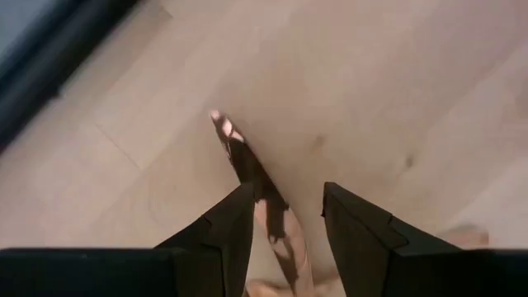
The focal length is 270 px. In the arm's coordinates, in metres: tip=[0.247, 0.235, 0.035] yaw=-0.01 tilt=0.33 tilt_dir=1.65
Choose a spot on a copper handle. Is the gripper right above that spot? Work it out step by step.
Copper handle: pixel (272, 216)
Going straight down, the gripper lands at: (286, 183)
Gap right in the picture: about -0.008 m
Gap up in the picture: about -0.018 m
Picture right, in the arm's axes = (cos(yaw), sin(yaw)) = (cos(-0.01), sin(-0.01)) = (1.000, -0.010)
Picture up, in the arm's axes = (-sin(yaw), cos(yaw)) = (0.010, 1.000)
Move = gap right * picture right + gap up * picture up = -0.008 * (1.000, -0.010) + (-0.018) * (0.010, 1.000) = (-0.008, -0.018) m
Target = tip + move = (0.247, 0.235) + (-0.008, -0.018) = (0.239, 0.217) m
Length of the move = sqrt((-0.008)^2 + (-0.018)^2) = 0.01970 m
Lined up (within 0.02 m)? 0.01970 < 0.02, so yes
